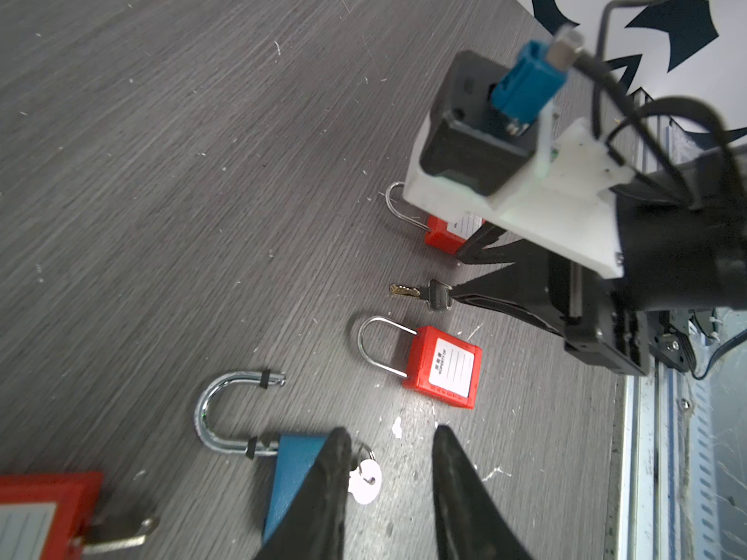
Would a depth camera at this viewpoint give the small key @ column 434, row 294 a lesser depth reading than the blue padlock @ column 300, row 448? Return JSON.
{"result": "no"}
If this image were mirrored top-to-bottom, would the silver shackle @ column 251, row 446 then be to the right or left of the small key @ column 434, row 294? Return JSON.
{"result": "left"}
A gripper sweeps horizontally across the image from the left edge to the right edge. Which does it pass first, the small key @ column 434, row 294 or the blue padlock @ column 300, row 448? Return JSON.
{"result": "the blue padlock"}
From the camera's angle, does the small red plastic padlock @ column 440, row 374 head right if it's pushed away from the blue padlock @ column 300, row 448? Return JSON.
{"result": "yes"}
